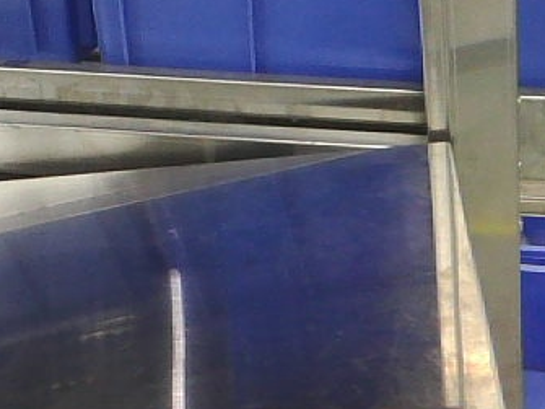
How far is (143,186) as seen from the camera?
0.543 m

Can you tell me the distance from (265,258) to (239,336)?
76 millimetres

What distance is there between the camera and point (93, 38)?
0.747 metres

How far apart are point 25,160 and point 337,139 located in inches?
9.35

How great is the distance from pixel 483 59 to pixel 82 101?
0.308 meters

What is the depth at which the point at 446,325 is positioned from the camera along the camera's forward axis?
0.349 m

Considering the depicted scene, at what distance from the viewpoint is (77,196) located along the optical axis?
0.544m

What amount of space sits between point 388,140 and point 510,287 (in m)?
0.151

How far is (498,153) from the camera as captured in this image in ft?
1.828

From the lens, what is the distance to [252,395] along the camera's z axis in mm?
322

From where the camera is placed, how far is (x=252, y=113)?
62.3 cm

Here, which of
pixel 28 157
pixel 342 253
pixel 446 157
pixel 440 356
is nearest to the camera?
pixel 440 356

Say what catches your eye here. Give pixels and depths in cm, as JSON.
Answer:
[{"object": "matching steel post", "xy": [472, 48], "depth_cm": 53.0}]

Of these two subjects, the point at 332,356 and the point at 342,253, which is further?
the point at 342,253

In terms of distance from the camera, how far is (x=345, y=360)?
1.099ft

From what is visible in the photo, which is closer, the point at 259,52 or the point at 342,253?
the point at 342,253

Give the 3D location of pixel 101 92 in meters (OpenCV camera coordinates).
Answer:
(-0.129, -0.085, 0.640)

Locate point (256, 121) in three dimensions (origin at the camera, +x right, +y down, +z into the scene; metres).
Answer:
(-0.012, -0.064, 0.626)
